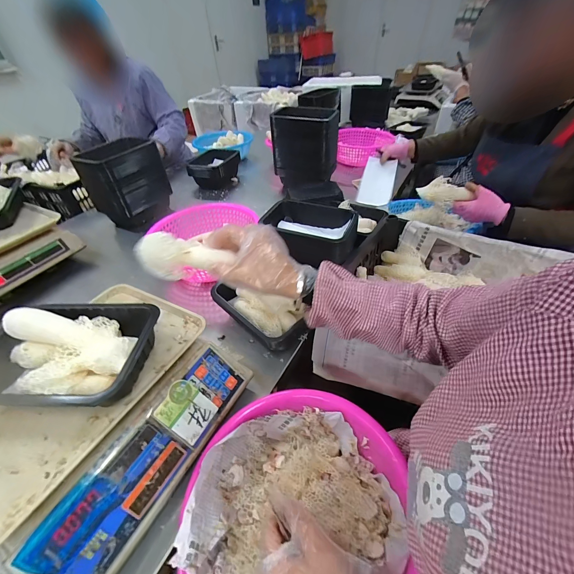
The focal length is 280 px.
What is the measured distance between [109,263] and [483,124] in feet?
4.066

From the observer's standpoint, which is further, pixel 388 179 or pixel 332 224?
pixel 388 179

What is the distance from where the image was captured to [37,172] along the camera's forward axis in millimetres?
1322

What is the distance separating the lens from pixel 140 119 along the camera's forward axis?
1.267 meters

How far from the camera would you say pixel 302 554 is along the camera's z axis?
0.915 ft

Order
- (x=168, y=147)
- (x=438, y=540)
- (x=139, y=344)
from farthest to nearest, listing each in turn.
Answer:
(x=168, y=147)
(x=139, y=344)
(x=438, y=540)

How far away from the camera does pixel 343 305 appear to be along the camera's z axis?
37.7 cm

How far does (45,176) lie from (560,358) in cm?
179.6

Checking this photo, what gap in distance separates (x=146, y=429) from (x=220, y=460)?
0.366ft

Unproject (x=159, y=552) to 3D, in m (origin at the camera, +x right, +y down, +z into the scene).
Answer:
(-0.162, 0.339, 0.363)

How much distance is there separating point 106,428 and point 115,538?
121mm

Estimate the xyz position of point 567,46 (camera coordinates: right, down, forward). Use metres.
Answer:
(0.788, -0.675, 0.761)

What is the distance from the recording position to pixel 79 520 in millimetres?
318

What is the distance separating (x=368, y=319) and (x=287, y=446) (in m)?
0.245

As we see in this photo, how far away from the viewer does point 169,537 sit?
14.70 inches

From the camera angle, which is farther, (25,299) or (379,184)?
(379,184)

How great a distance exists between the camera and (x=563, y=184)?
607 mm

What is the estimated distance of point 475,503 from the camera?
8.24 inches

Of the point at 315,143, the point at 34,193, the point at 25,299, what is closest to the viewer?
the point at 25,299

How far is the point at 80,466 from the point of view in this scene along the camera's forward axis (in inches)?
13.12

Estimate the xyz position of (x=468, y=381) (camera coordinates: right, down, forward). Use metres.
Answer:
(0.184, 0.095, 0.278)

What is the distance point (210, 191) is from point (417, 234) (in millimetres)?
798

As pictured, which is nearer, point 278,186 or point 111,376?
point 111,376
